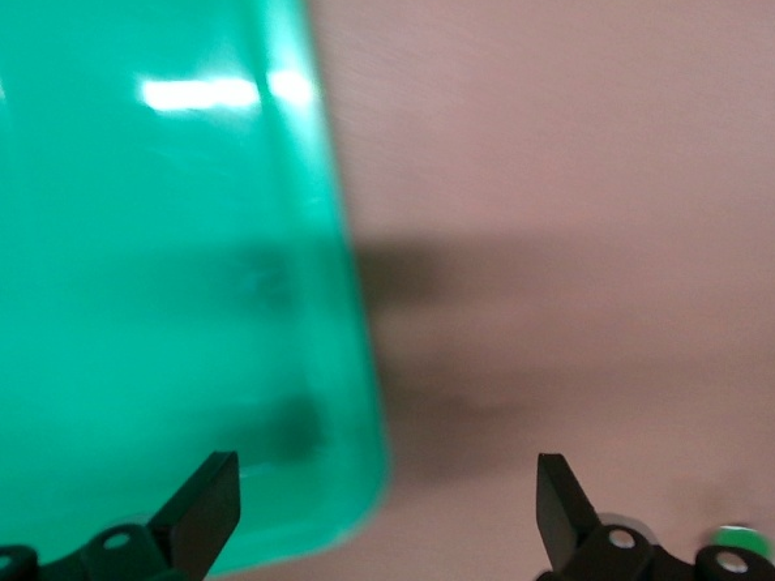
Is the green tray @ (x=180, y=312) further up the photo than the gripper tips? Yes.
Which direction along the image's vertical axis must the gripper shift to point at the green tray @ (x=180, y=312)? up
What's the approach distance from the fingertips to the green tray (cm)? 4.2
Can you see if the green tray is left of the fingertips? Yes.
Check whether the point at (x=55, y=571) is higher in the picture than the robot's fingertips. No.
